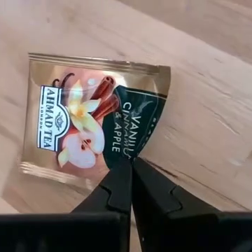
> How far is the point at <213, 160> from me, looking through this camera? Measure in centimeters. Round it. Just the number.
10
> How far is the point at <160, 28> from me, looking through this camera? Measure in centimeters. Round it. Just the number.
10
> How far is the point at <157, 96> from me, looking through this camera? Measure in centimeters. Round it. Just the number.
10
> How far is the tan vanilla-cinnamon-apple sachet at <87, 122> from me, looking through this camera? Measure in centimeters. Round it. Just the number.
11
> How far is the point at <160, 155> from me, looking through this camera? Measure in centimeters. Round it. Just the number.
11
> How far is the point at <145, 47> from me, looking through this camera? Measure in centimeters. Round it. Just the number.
10
